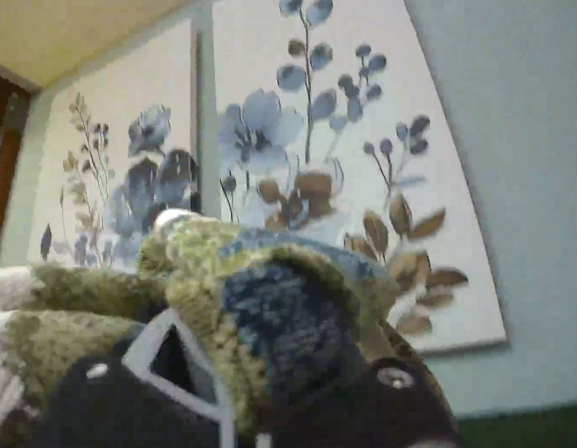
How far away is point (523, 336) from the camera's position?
2.600 feet

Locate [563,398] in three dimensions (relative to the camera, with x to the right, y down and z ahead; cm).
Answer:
(49.6, 31.9, 73.3)

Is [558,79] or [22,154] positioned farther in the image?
[22,154]

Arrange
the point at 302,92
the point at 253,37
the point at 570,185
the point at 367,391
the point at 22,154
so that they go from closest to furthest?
the point at 367,391 → the point at 570,185 → the point at 302,92 → the point at 253,37 → the point at 22,154

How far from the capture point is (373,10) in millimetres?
1089

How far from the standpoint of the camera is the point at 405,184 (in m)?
0.939

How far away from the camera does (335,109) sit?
1.064 m

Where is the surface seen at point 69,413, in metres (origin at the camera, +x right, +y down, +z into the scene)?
(-0.038, 0.034, 0.069)

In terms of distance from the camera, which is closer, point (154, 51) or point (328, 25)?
point (328, 25)

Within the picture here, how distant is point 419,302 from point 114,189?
1030mm

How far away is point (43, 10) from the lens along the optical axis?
59.33 inches

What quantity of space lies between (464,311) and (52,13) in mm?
1824

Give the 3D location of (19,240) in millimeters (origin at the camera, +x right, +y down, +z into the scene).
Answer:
(-1132, 90, 1632)

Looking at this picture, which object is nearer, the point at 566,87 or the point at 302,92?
the point at 566,87

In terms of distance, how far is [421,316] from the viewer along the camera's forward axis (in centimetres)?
85.7

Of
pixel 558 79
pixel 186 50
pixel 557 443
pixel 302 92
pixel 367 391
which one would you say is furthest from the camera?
pixel 186 50

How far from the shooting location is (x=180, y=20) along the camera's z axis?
153.9cm

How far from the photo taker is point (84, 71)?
1764 millimetres

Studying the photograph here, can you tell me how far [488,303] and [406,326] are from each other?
16.2 centimetres

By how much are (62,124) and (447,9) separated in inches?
59.94

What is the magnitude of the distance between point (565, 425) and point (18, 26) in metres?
2.143

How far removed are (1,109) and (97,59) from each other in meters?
0.609

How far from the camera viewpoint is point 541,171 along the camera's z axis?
849 millimetres
